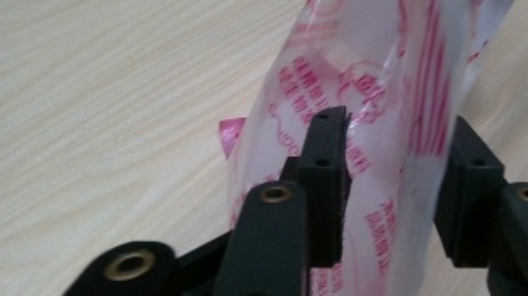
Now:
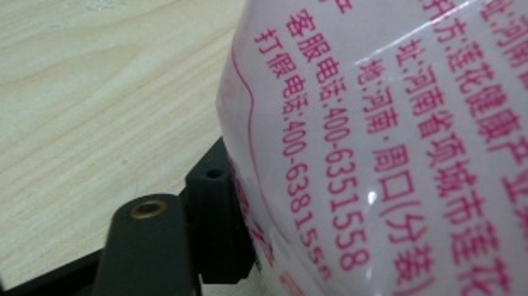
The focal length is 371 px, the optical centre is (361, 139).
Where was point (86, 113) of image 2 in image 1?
[120, 230]
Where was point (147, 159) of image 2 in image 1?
hidden
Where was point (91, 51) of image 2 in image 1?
[115, 188]
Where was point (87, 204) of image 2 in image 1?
hidden
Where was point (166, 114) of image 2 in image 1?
[173, 225]
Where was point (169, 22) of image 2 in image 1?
[165, 162]
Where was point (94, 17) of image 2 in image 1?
[113, 164]
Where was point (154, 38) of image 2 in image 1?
[157, 174]
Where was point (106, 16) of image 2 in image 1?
[121, 162]
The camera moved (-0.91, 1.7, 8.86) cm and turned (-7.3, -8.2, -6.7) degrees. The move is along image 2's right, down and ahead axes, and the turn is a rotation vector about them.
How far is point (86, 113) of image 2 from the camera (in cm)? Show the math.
Match in image 1: (120, 230)
Lens distortion: small
Without the rotation = (120, 230) rotated by (7.3, 8.2, 6.7) degrees = (187, 153)
Shift in x = 187 - 86 = 101 px
Pixels from centre = 187 - 361 = -174 px
Depth = (focal length * move right - pixels from centre * move ahead) / shift = (371 * (-0.91) - (-174) * 8.86) / 101 = (-337.61 - (-1541.64)) / 101 = 1204.03 / 101 = 11.9 cm
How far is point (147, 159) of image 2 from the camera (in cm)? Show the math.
Match in image 1: hidden, so can't triangulate
Depth by eye: about 11.1 cm
